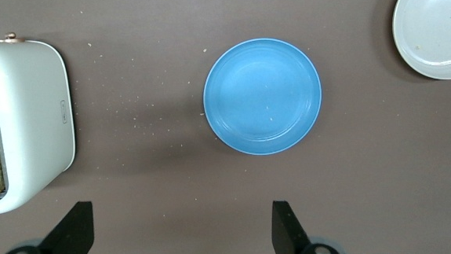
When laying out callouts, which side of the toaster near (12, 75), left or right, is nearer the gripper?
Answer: right
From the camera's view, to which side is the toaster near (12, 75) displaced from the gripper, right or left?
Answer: left
